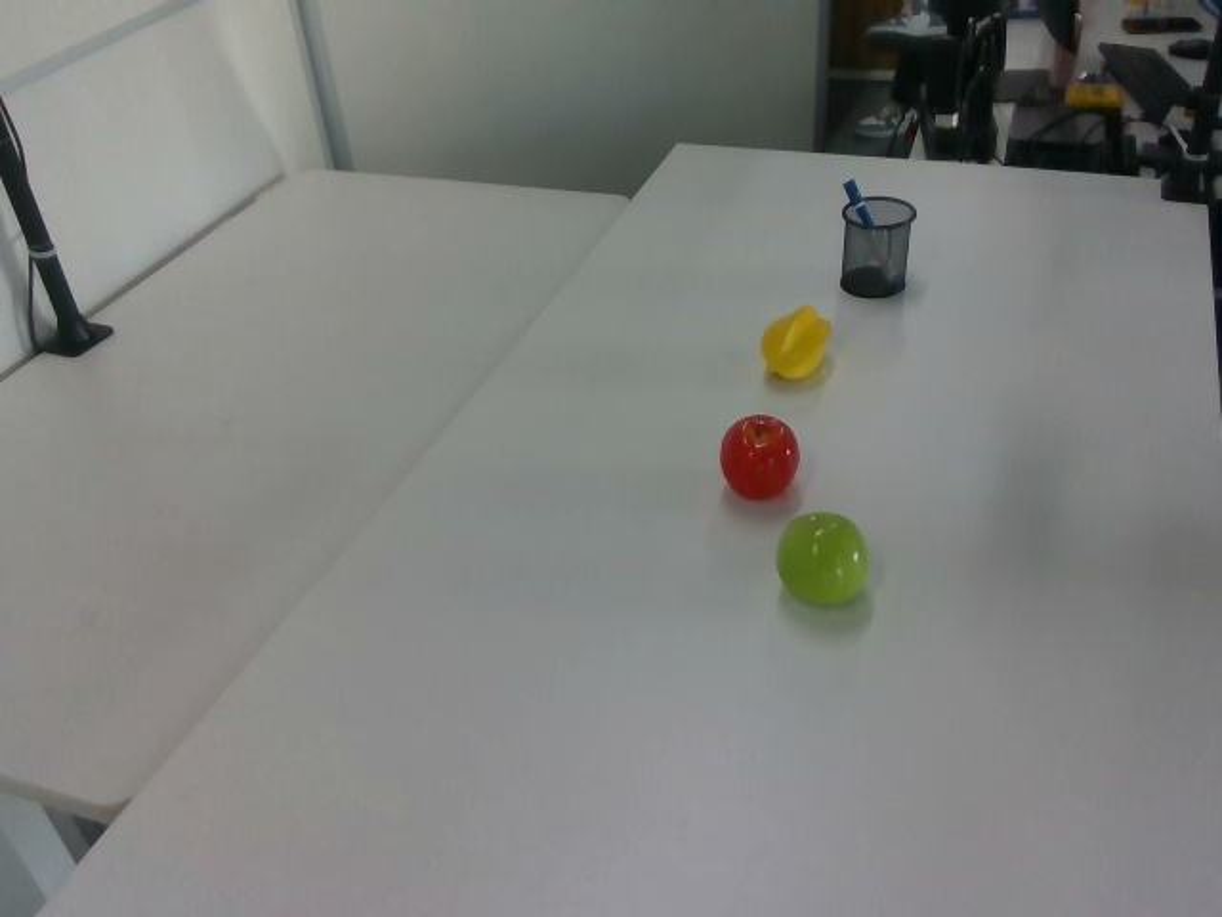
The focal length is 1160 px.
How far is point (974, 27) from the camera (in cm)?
99.5
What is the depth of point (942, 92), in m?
1.016
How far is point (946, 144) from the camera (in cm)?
102.8
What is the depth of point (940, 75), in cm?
98.5
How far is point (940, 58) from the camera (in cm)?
98.0
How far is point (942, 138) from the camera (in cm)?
102.5
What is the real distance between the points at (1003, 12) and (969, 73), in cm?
5.4
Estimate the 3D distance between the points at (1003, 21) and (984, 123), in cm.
9.0
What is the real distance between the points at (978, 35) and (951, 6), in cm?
4.0
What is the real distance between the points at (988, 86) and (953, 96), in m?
0.120
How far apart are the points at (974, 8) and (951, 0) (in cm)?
2.0
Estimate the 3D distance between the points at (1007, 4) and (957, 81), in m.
0.077
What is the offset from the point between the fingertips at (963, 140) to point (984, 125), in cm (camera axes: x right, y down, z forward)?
2.8, -2.2, 2.7
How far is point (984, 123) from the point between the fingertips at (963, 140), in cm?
4.4
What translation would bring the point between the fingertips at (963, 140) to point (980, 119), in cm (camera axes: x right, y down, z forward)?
2.4, -2.7, 2.6
